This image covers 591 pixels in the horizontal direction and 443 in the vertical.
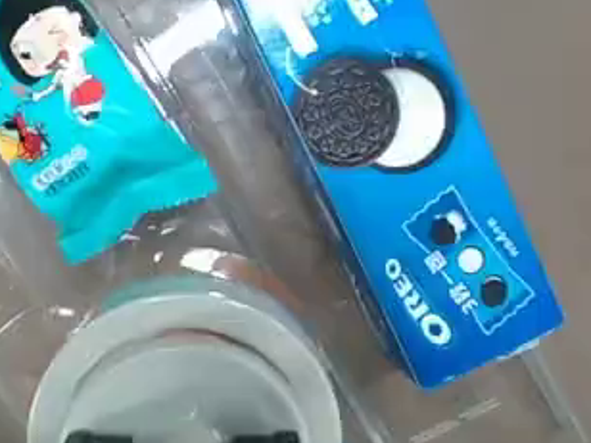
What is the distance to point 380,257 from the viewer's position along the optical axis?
27.6cm

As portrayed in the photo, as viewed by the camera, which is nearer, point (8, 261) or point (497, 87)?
point (8, 261)

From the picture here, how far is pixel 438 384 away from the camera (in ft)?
0.93

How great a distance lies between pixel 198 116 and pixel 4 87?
0.451ft

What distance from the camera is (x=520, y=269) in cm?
28.2

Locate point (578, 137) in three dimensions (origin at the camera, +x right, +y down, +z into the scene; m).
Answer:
(0.135, -0.040, 0.369)

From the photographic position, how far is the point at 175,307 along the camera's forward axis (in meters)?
0.17

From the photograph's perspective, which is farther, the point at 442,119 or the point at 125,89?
the point at 442,119

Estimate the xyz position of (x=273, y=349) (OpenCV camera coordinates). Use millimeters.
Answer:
(-5, 29, 167)

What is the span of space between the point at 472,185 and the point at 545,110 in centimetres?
11.1

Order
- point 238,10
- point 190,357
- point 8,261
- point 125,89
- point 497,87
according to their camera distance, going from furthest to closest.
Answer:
point 497,87, point 8,261, point 238,10, point 125,89, point 190,357

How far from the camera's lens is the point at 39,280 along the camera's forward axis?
342 millimetres

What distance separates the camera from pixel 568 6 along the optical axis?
0.36 meters

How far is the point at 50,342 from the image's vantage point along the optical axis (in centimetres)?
34.5

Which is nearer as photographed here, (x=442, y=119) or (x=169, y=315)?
(x=169, y=315)

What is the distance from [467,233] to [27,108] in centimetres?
16.0

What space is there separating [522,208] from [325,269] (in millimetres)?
100

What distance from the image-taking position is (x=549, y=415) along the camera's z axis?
38.2 centimetres

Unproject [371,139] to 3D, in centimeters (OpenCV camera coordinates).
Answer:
(2.7, -2.9, 27.0)

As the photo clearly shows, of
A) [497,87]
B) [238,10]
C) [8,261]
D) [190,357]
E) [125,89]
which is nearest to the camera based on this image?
[190,357]

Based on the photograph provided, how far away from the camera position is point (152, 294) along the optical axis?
167mm

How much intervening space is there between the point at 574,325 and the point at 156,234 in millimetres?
211

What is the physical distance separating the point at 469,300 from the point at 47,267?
0.627 feet
